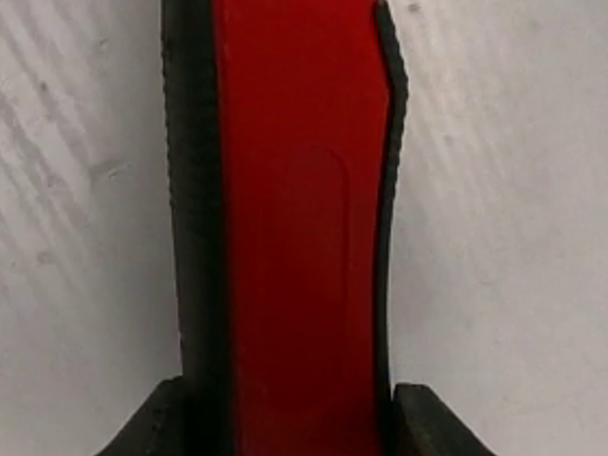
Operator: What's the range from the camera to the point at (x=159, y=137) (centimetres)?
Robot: 14.4 centimetres
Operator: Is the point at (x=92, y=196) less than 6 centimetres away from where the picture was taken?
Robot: No
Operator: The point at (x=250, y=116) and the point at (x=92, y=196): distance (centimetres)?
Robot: 4.7 centimetres
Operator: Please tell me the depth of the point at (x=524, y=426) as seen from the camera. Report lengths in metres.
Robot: 0.179 metres
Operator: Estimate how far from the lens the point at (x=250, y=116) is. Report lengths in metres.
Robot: 0.111 metres
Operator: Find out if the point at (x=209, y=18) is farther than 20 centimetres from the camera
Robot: No
